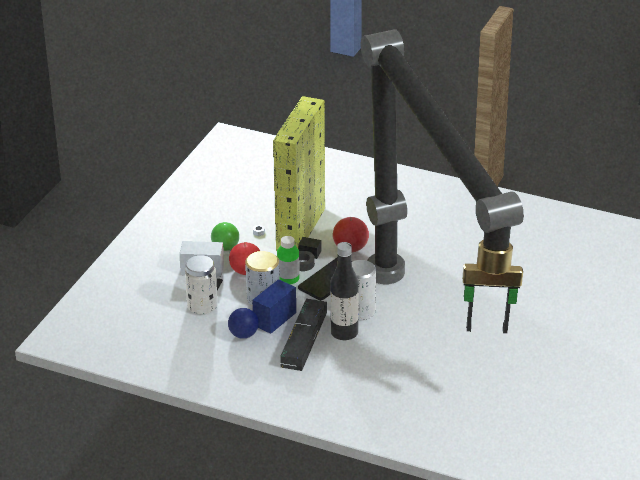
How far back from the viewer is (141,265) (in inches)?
162.51

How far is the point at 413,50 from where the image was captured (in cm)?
658.0

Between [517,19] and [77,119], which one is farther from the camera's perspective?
[517,19]

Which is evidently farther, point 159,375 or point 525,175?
point 525,175

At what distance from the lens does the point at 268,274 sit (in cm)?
393.7

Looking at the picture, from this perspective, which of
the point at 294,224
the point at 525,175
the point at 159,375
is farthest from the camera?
the point at 525,175

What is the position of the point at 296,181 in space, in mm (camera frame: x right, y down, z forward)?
(-53, -131, 4032)

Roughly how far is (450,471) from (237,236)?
864 mm

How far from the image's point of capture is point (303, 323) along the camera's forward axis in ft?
12.789

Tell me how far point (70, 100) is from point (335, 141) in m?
0.968

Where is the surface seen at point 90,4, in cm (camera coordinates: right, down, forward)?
(-87.6, -89.9, 688.4)

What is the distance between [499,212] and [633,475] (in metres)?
0.595

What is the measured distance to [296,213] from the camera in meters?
4.084

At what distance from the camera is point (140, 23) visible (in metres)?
6.761

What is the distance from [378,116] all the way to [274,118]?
2.394 metres

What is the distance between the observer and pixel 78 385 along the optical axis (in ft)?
16.692

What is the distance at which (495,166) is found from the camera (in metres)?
5.782
